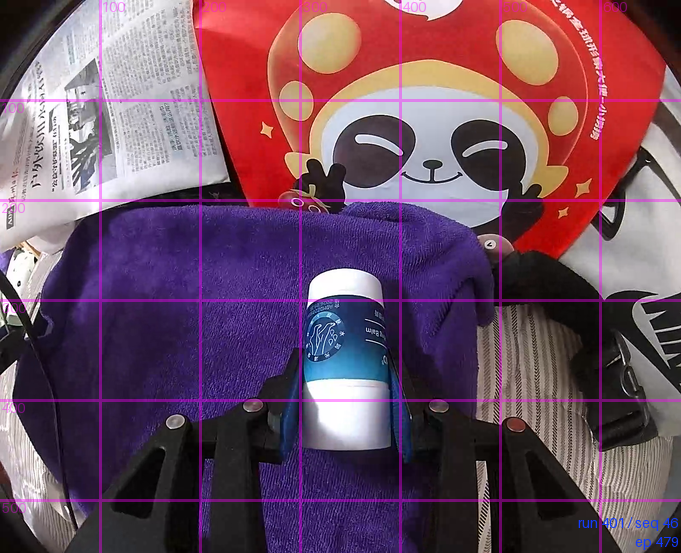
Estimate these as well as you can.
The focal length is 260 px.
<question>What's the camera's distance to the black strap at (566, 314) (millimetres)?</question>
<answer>131 millimetres</answer>
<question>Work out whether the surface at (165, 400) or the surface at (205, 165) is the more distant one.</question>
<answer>The surface at (205, 165)</answer>
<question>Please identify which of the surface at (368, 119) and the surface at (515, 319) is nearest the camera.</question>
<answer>The surface at (368, 119)</answer>
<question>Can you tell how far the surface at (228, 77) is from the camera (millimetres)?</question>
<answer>86 millimetres</answer>
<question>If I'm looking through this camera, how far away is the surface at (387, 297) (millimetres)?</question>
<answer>133 millimetres</answer>
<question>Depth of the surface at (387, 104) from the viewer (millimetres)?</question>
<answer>89 millimetres</answer>
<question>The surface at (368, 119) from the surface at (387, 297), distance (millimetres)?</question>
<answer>86 millimetres</answer>
